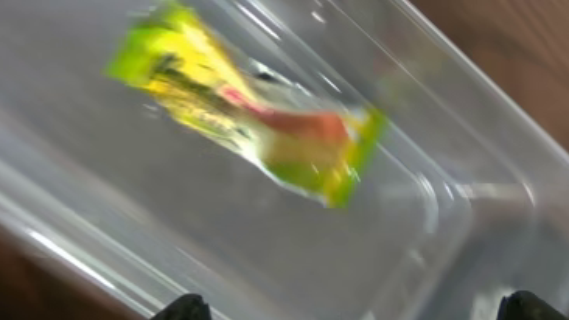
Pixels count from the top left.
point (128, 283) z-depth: 0.25 m
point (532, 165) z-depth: 0.20 m
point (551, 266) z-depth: 0.20 m
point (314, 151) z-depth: 0.25 m
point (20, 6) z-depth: 0.25 m
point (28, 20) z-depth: 0.25 m
